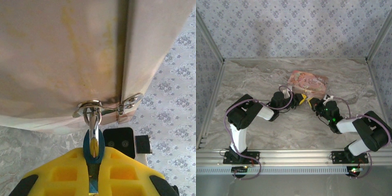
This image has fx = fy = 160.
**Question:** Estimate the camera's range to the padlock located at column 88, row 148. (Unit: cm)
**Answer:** around 8.2 centimetres

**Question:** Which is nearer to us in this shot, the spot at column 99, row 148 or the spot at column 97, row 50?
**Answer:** the spot at column 97, row 50

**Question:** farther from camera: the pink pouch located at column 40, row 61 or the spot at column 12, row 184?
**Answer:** the spot at column 12, row 184

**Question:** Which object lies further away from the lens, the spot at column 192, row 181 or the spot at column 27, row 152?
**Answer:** the spot at column 192, row 181

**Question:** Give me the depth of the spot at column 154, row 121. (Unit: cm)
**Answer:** around 63.2 centimetres

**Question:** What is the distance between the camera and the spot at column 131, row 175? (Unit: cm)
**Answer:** around 7.0 centimetres

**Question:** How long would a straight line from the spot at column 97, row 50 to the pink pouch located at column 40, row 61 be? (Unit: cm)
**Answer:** around 2.1 centimetres

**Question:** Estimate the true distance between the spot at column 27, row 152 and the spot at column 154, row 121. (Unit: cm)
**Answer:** around 53.1 centimetres

